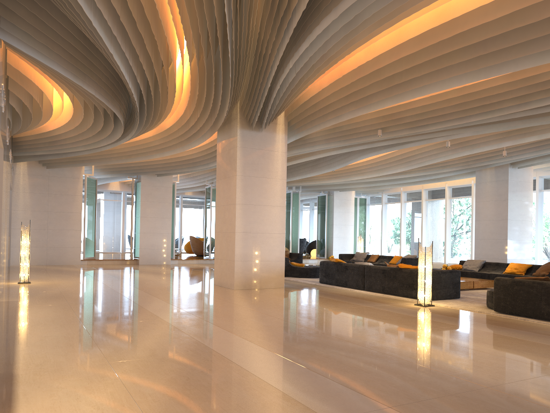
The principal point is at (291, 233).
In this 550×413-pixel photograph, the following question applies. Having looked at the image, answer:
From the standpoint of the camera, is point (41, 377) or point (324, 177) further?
point (324, 177)

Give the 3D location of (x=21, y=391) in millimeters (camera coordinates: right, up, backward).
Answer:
(-1934, -1127, -3409)

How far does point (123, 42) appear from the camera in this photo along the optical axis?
20.7 ft

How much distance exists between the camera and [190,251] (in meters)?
24.6

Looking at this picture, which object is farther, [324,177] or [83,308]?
[324,177]

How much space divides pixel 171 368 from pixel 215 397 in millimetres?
861

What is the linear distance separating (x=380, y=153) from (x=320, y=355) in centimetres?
929

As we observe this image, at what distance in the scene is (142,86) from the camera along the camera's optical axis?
8037 mm

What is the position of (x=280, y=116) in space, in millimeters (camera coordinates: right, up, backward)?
(-262, 2697, -10935)

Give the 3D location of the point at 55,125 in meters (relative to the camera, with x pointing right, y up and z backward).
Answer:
(-6.24, 2.88, -12.59)

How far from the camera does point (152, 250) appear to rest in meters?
19.0

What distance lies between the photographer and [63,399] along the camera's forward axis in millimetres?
3273

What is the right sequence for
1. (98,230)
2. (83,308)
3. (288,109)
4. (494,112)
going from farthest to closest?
(98,230) → (288,109) → (494,112) → (83,308)

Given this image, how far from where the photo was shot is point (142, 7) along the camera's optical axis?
6.21 meters

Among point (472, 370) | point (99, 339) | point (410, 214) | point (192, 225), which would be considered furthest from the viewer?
point (192, 225)

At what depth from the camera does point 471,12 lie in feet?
19.7

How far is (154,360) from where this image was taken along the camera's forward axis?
4.34 metres

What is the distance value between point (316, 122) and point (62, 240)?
472 inches

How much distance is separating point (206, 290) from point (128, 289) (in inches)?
64.0

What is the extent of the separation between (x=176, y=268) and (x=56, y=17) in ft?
37.8

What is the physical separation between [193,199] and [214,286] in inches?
690

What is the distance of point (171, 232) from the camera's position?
63.4ft

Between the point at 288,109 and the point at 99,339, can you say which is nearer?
the point at 99,339
